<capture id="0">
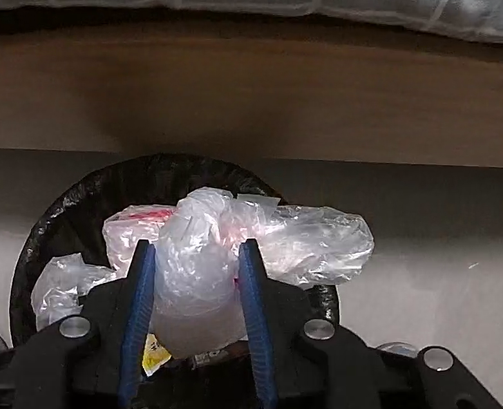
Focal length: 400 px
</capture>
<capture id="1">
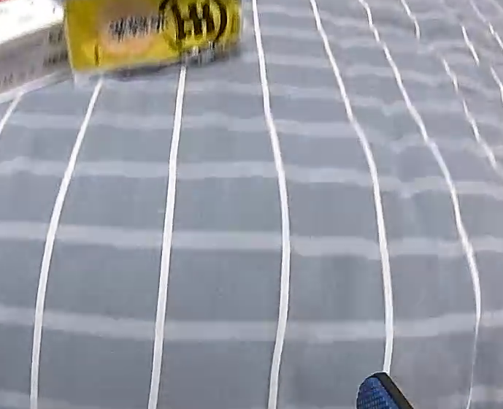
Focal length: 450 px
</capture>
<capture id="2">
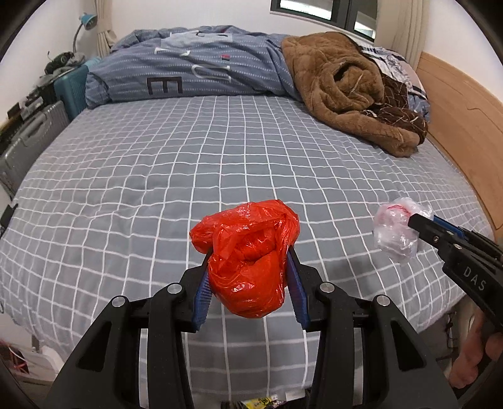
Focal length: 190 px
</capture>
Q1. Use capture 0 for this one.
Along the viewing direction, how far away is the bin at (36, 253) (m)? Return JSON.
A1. {"answer_m": 0.316}

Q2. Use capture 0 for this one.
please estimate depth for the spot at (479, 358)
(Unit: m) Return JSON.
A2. {"answer_m": 0.542}

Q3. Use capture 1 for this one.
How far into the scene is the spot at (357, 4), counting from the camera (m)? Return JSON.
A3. {"answer_m": 0.366}

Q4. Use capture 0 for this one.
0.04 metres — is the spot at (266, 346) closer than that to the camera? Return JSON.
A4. {"answer": false}

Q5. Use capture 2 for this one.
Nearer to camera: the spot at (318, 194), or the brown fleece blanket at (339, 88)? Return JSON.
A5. {"answer": "spot at (318, 194)"}

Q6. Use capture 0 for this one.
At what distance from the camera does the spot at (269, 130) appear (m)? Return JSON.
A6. {"answer_m": 0.280}

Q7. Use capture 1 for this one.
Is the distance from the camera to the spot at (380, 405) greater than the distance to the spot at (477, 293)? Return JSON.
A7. {"answer": false}

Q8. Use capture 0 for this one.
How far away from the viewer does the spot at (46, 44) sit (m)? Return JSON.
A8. {"answer_m": 0.176}

